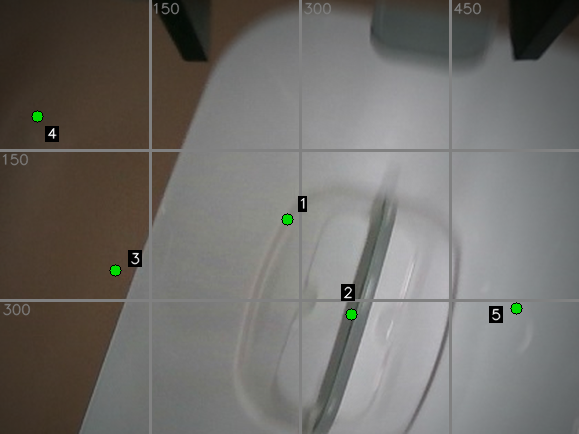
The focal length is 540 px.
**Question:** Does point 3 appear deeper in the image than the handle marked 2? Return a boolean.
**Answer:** true

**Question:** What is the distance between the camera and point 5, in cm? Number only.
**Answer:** 24.1

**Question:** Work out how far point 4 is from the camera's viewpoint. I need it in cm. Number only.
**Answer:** 53.5

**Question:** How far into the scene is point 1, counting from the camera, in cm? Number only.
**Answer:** 28.3

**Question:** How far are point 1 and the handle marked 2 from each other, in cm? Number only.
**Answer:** 6.0

